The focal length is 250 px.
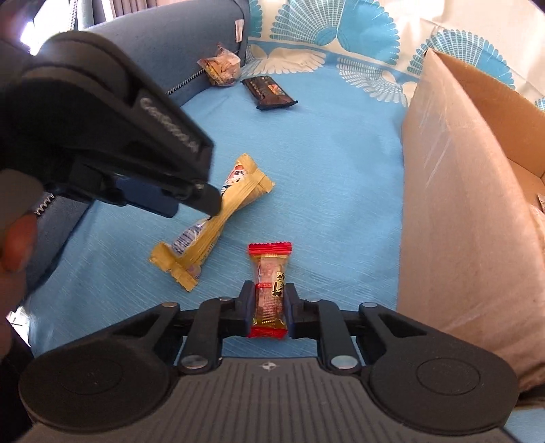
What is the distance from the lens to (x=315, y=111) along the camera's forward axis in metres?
0.33

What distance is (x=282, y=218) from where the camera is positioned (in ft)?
0.70

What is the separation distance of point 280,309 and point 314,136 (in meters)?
0.22

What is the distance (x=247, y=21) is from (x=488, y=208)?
56.8 centimetres

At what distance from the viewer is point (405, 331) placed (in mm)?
71

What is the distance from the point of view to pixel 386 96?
0.37 meters

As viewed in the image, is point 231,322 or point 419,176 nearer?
point 231,322

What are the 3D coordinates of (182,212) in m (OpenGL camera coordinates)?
(-0.079, 0.015, -0.219)

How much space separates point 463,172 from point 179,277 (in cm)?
19.9

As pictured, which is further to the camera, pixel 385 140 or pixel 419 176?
pixel 385 140

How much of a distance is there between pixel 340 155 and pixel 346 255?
0.13m

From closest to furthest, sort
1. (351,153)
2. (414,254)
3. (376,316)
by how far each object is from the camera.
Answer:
(376,316)
(414,254)
(351,153)

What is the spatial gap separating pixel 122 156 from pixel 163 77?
29.7 cm

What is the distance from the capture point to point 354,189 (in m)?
0.24

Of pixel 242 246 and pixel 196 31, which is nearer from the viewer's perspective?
pixel 242 246

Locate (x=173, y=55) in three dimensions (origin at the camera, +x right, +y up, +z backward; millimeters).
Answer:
(-141, 250, -286)

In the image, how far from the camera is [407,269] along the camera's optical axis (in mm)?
172

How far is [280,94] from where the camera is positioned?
32.4 cm

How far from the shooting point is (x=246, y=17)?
1.323 feet

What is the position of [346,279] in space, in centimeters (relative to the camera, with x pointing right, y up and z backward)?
(5.7, -3.8, -18.1)

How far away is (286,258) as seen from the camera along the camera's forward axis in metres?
0.17

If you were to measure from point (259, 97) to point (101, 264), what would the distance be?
0.29 m

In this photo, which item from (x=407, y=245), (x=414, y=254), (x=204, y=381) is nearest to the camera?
(x=204, y=381)
